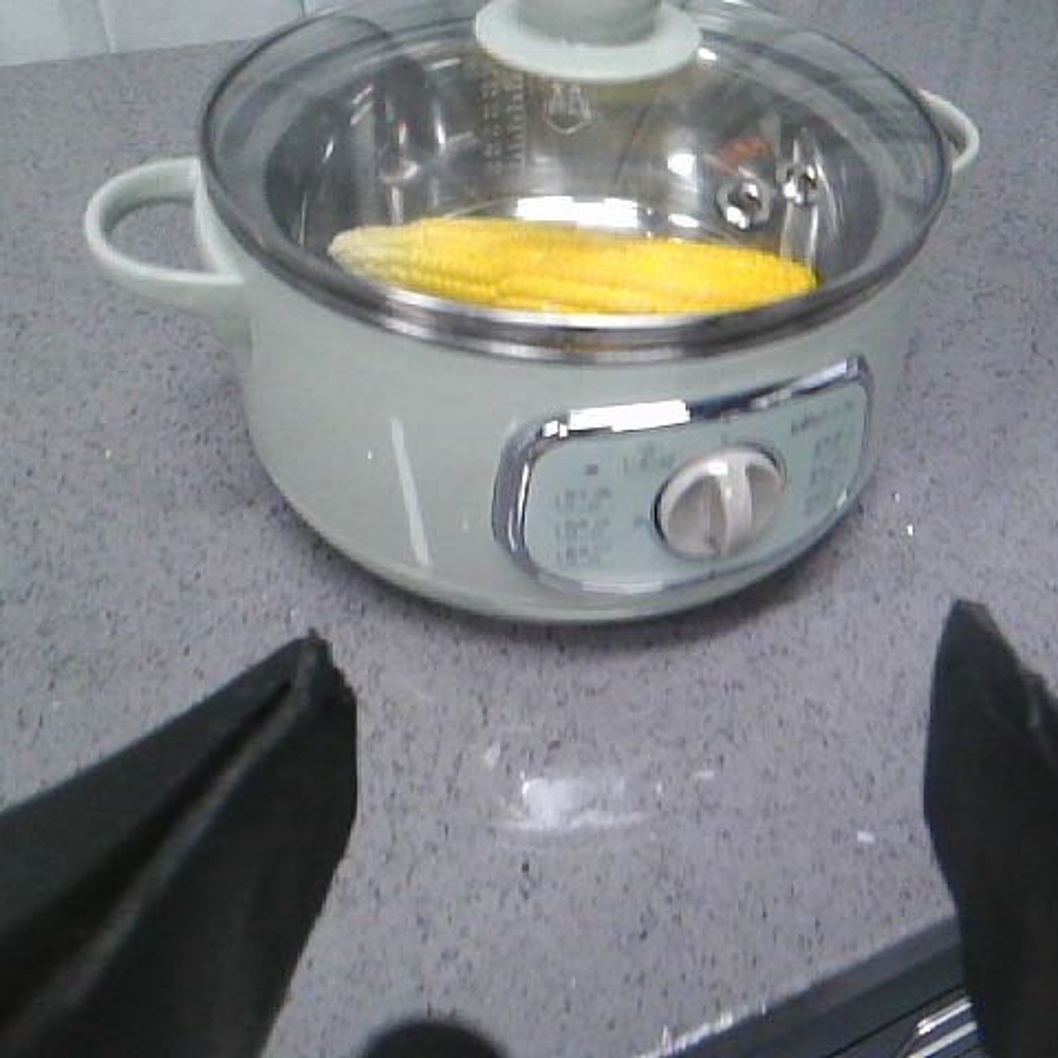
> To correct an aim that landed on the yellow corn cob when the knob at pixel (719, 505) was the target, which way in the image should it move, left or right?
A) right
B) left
A)
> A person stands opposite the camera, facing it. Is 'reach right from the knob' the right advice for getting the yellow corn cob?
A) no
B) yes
B)
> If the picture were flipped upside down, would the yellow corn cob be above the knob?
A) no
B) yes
A)
